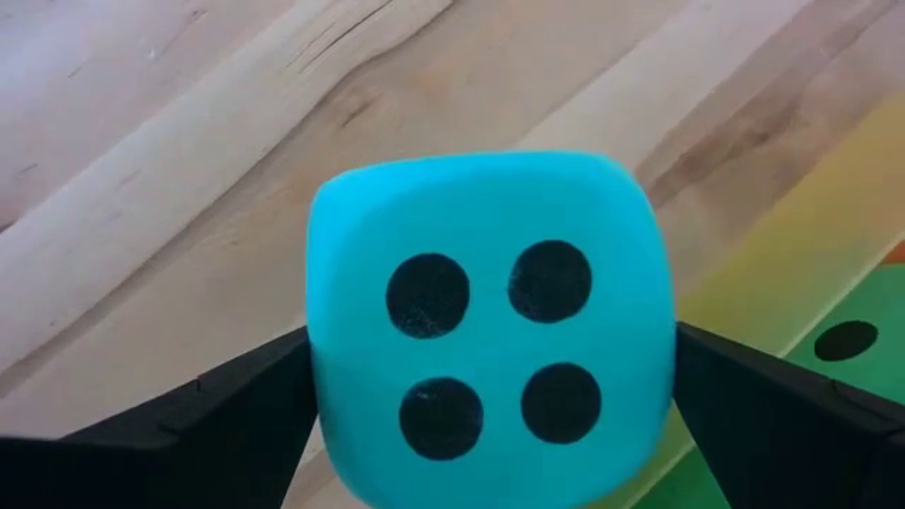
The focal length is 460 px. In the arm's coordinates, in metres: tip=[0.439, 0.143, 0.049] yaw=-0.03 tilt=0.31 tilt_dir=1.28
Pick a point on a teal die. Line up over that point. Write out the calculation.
Teal die: pixel (487, 328)
Going straight down, the gripper lands at: (498, 338)
Error right in the image ≈ -0.005 m
Error up in the image ≈ 0.006 m
Image right, in the arm's axes = (cos(yaw), sin(yaw)) = (cos(-0.03), sin(-0.03)) = (1.000, -0.030)
Image up, in the arm's axes = (-sin(yaw), cos(yaw)) = (0.030, 1.000)
Move = error right · image right + error up · image up = -0.005 · (1.000, -0.030) + 0.006 · (0.030, 1.000) = (-0.005, 0.006) m
New position = tip + move = (0.439, 0.143) + (-0.005, 0.006) = (0.434, 0.149) m
Distance to move = √((-0.005)² + 0.006²) = 0.008 m
Lined up before moving (within 0.02 m)? 0.008 < 0.02, so yes
